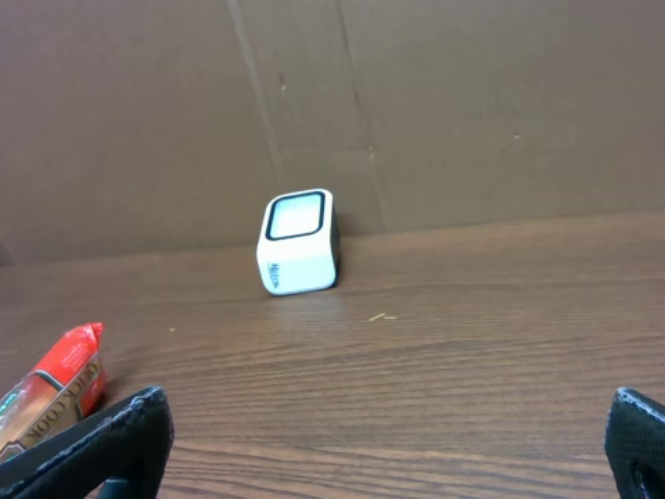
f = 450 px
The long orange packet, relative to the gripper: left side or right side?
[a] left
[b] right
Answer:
a
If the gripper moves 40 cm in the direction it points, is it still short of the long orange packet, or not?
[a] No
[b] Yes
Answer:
a
